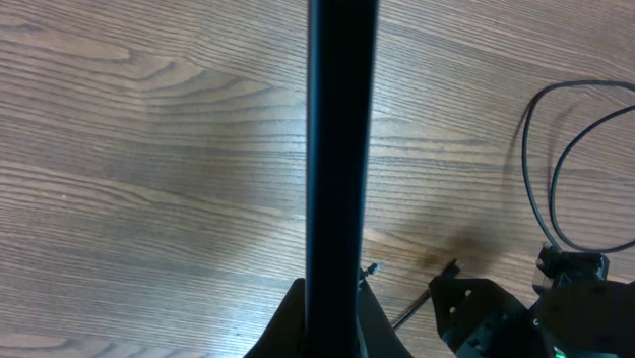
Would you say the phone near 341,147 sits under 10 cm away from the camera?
Yes.

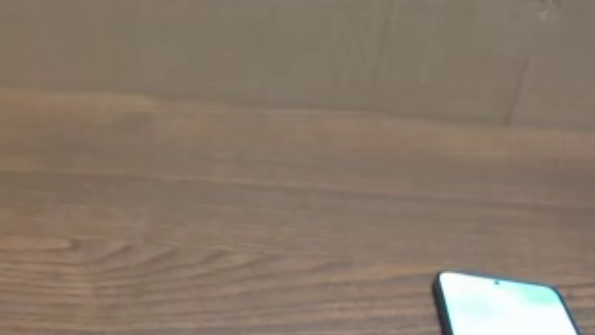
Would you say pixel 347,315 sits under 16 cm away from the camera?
No.

